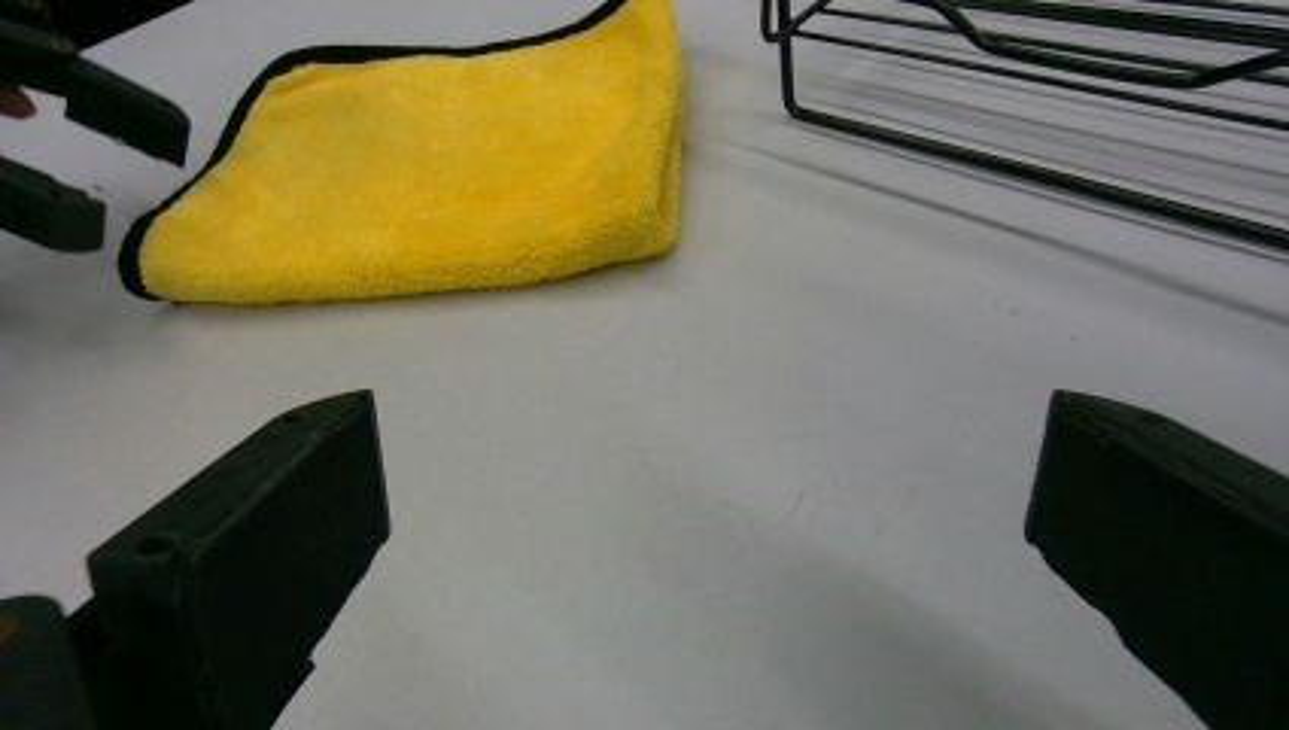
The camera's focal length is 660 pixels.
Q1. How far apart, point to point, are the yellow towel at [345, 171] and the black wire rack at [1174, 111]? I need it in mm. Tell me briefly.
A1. I get 297 millimeters.

